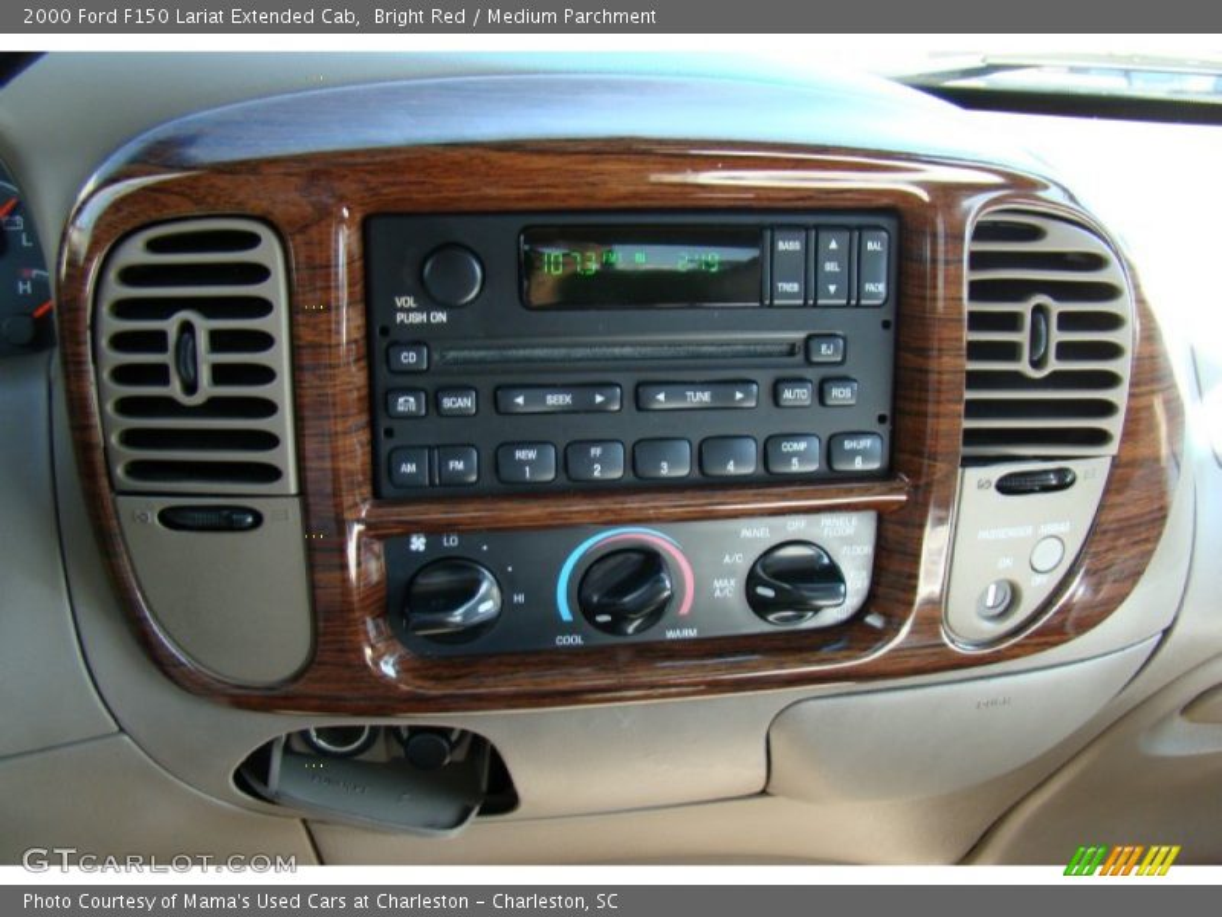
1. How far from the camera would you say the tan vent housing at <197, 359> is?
56.9cm.
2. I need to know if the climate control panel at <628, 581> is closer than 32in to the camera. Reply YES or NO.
YES.
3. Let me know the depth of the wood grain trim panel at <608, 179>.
57.1cm.
